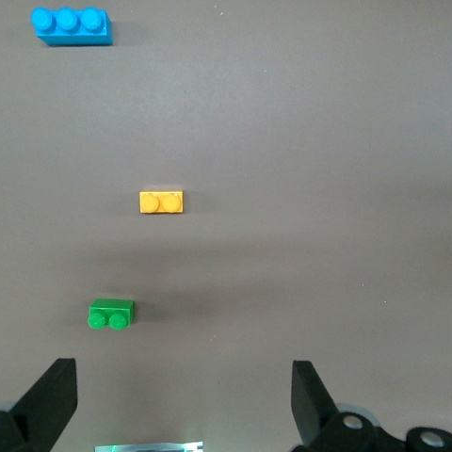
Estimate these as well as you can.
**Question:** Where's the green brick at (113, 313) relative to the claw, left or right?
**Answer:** Left.

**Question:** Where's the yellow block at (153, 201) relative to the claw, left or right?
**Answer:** Left.

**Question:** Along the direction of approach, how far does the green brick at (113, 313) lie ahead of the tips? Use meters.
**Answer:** 0.395m.

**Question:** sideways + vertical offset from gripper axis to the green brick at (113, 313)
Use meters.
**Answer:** Left by 0.139m / down by 0.102m.

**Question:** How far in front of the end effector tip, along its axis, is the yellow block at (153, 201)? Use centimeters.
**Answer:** 37.3cm.

